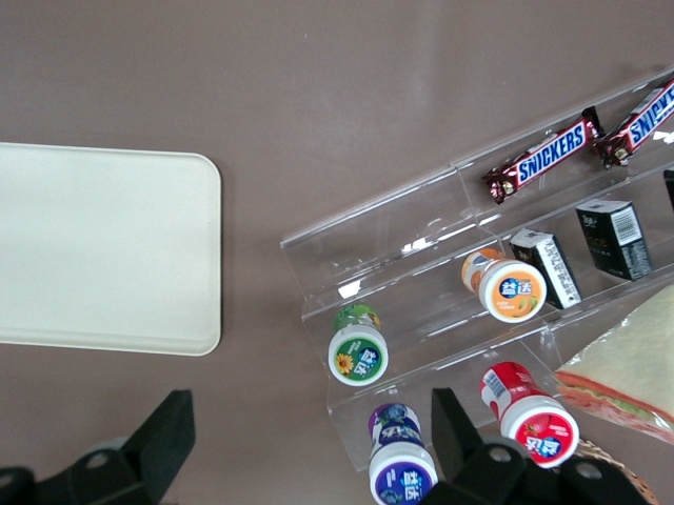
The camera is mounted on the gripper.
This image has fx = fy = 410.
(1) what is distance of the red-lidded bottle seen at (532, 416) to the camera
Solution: 31.0 cm
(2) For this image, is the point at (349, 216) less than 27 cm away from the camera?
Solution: no
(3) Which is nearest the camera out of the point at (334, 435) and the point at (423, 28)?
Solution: the point at (423, 28)
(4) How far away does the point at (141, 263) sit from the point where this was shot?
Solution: 53.0 cm
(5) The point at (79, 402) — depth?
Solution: 57.0 cm
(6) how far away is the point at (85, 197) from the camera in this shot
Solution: 51.6 cm
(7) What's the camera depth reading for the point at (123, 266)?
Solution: 53.1 cm
